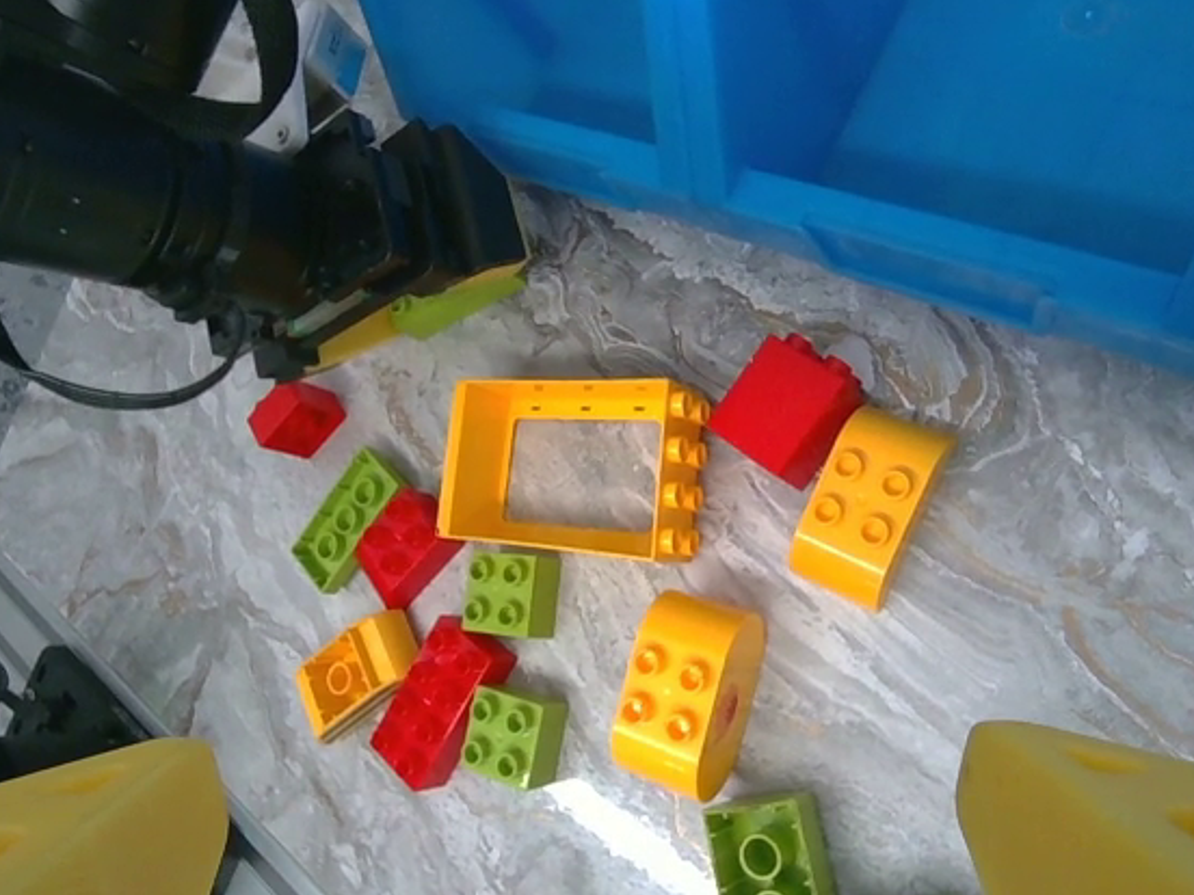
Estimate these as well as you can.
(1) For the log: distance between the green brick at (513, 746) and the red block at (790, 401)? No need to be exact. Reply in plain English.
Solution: 6 in
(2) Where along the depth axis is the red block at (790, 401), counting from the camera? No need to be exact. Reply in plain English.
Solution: 11 in from the camera.
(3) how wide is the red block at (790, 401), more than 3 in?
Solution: Nope
